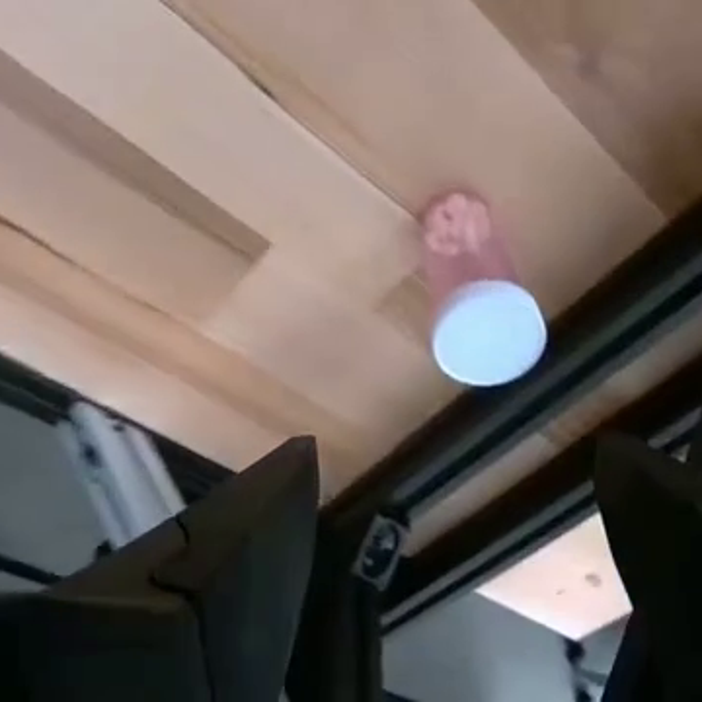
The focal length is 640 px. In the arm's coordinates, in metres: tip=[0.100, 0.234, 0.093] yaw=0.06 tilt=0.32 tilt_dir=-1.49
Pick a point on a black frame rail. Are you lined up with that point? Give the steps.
Black frame rail: at (687, 293)
Spot straight below the gripper: (453, 313)
Offset right in the picture ≈ 0.077 m
Offset up in the picture ≈ -0.027 m (measured parallel to the ground, though from here the point appears above the landing spot)
Picture right, in the arm's axes = (cos(yaw), sin(yaw)) = (cos(0.06), sin(0.06)) = (0.998, 0.060)
Picture up, in the arm's axes = (-sin(yaw), cos(yaw)) = (-0.060, 0.998)
Move = offset right · picture right + offset up · picture up = 0.077 · (0.998, 0.060) + (-0.027) · (-0.060, 0.998) = (0.078, -0.022) m
New position = tip + move = (0.100, 0.234) + (0.078, -0.022) = (0.178, 0.212) m
Distance to move = √(0.078² + (-0.022)²) = 0.081 m
Lined up (within 0.02 m)? 0.081 ≥ 0.02, so no
